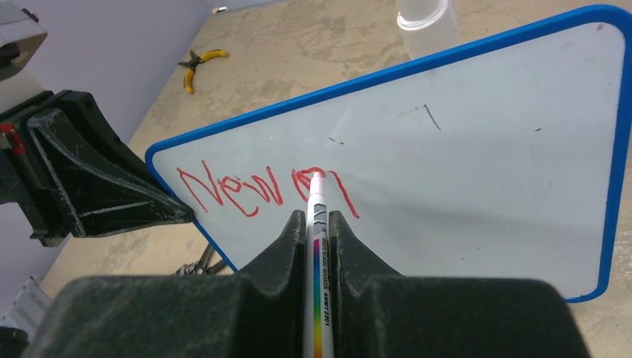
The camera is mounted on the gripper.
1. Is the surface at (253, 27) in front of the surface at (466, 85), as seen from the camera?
No.
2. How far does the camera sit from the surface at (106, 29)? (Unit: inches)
The depth is 25.8 inches.
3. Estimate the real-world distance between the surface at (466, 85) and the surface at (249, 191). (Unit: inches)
Looks like 6.3 inches.
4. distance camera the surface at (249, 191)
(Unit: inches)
Its depth is about 9.5 inches.
